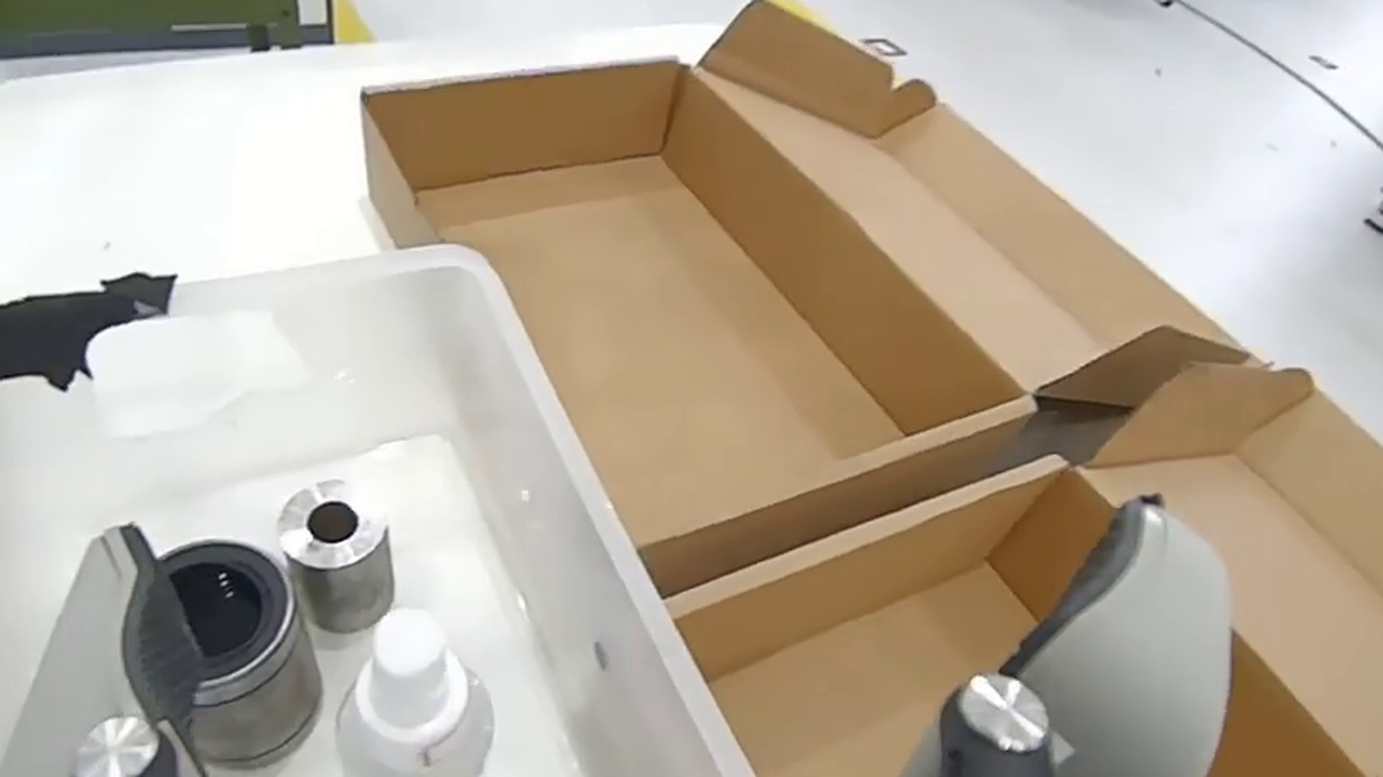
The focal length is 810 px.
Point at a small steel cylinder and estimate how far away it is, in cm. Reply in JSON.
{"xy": [333, 557], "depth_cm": 28.1}
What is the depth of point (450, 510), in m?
0.357
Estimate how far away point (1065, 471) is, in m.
0.328
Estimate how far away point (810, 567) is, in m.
0.283
